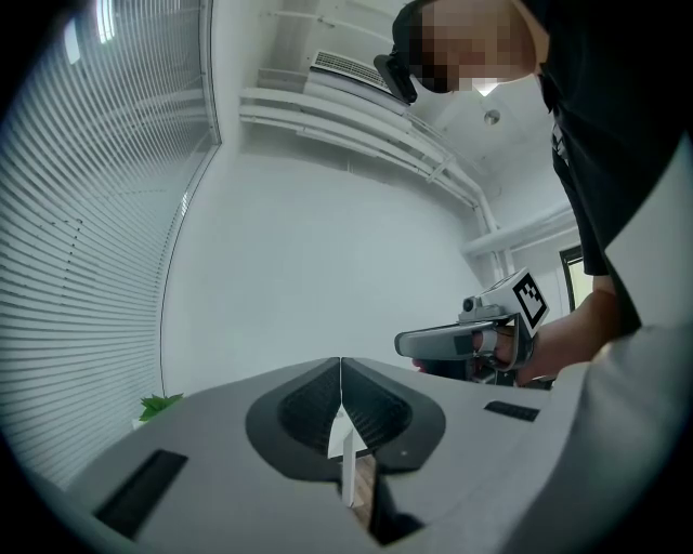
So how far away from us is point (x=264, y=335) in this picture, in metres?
0.944 metres.
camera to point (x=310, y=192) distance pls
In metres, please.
1.317 metres.
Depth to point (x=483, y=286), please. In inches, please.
79.6 inches.
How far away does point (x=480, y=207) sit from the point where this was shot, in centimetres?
190.0 centimetres.
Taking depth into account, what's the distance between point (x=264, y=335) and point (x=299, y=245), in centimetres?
67.7 centimetres.
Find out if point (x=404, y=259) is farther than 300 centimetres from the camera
No.
